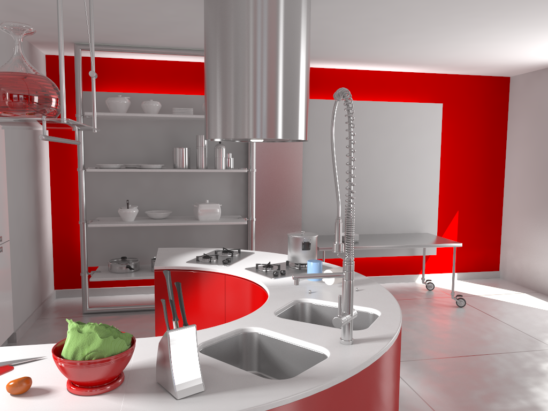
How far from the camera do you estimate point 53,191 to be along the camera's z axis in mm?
5097

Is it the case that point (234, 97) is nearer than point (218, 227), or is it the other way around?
point (234, 97)

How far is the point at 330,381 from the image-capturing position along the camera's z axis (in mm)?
1419

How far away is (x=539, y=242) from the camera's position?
556 centimetres

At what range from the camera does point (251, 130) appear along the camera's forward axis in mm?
2637

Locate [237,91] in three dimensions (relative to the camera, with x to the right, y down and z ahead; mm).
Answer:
(-203, -634, 2632)

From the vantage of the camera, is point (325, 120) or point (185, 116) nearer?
point (185, 116)

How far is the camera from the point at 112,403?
128 cm

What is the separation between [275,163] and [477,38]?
2268 mm

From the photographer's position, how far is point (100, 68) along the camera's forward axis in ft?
16.6

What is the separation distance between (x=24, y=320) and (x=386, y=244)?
3.47 metres

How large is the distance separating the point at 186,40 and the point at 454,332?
3.58 m

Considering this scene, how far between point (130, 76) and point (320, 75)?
2.14 metres

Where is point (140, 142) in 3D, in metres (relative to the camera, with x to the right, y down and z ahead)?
(-1.39, -0.65, 4.93)

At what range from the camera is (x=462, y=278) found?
615 cm

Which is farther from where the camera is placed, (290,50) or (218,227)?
(218,227)

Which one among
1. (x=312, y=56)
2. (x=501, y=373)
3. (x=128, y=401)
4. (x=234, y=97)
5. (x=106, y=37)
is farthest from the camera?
(x=312, y=56)

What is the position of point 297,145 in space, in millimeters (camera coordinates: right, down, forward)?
(255, -653, 5191)

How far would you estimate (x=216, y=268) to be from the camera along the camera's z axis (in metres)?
2.85

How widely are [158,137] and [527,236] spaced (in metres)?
4.49

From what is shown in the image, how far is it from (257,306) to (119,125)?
10.0 feet

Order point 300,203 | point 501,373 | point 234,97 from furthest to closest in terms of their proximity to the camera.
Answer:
1. point 300,203
2. point 501,373
3. point 234,97

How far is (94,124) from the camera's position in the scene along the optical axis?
1.54m
